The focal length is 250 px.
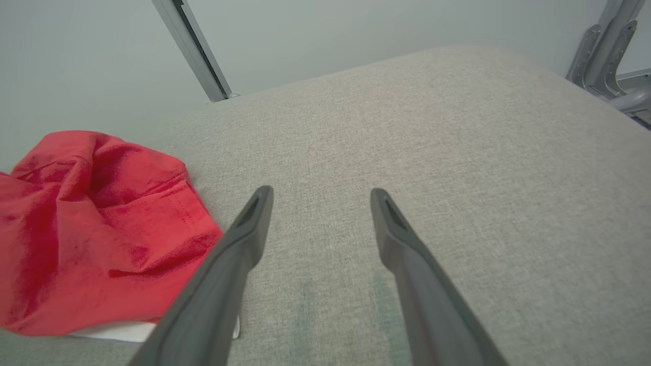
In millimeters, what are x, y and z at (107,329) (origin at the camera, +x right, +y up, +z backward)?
(-154, -105, -167)

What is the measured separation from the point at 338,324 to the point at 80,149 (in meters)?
0.24

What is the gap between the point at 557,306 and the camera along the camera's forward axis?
0.13 meters

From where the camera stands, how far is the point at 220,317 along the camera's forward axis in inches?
2.31

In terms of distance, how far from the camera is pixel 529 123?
21.9cm

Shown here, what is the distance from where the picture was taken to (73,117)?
67.6cm

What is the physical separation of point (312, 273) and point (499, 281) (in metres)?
0.11

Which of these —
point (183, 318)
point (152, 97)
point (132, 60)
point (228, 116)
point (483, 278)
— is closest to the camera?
point (183, 318)

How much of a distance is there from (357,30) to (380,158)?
0.51m

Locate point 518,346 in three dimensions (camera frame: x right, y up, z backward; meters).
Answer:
(0.099, -0.084, -0.121)

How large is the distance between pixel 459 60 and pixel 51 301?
0.48m

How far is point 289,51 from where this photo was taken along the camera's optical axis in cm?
61.6

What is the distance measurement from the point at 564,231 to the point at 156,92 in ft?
2.71

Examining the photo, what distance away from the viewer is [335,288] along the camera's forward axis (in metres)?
0.16

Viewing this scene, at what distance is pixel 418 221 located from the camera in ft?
0.57

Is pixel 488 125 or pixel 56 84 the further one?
pixel 56 84

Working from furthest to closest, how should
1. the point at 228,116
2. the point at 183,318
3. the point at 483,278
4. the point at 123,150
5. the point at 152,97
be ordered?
the point at 152,97, the point at 228,116, the point at 123,150, the point at 483,278, the point at 183,318

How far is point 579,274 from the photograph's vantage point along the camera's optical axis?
134mm

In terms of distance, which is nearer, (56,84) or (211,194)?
(211,194)

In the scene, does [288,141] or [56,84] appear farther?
[56,84]

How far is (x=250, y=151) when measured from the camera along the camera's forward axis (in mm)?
263

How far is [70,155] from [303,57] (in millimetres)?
551

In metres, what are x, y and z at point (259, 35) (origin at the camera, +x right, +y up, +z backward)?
(-0.156, 0.348, -0.584)
